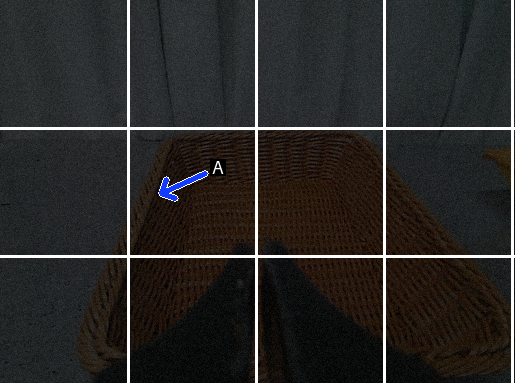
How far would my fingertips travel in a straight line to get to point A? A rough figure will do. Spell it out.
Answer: eleven inches
